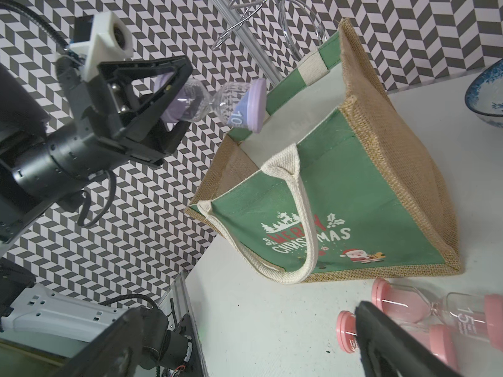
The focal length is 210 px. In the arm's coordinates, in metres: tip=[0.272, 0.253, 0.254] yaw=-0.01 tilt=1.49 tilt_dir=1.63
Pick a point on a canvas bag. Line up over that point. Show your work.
Canvas bag: pixel (343, 208)
Where the gripper would land: below the image
Offset right in the image ~ 0.060 m
Offset up in the image ~ 0.124 m
Image right, in the arm's axes = (cos(yaw), sin(yaw)) = (cos(-0.01), sin(-0.01)) = (1.000, -0.010)
Image up, in the arm's axes = (-sin(yaw), cos(yaw)) = (0.010, 1.000)
Move = offset right * image right + offset up * image up = 0.060 * (1.000, -0.010) + 0.124 * (0.010, 1.000) = (0.061, 0.123) m
New position = tip + move = (0.272, 0.253) + (0.061, 0.123) = (0.333, 0.376) m
Distance to move = sqrt(0.061**2 + 0.123**2) = 0.137 m
Lined up to begin with (within 0.02 m)? 0.137 >= 0.02, so no
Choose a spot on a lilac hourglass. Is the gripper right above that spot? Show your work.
Lilac hourglass: pixel (232, 101)
Where the gripper would land: below the image
Offset right in the image ~ 0.031 m
Offset up in the image ~ 0.185 m
Image right, in the arm's axes = (cos(yaw), sin(yaw)) = (cos(-0.01), sin(-0.01)) = (1.000, -0.010)
Image up, in the arm's axes = (-sin(yaw), cos(yaw)) = (0.010, 1.000)
Move = offset right * image right + offset up * image up = 0.031 * (1.000, -0.010) + 0.185 * (0.010, 1.000) = (0.033, 0.185) m
New position = tip + move = (0.272, 0.253) + (0.033, 0.185) = (0.305, 0.438) m
Distance to move = sqrt(0.033**2 + 0.185**2) = 0.188 m
Lined up (within 0.02 m)? 0.188 >= 0.02, so no
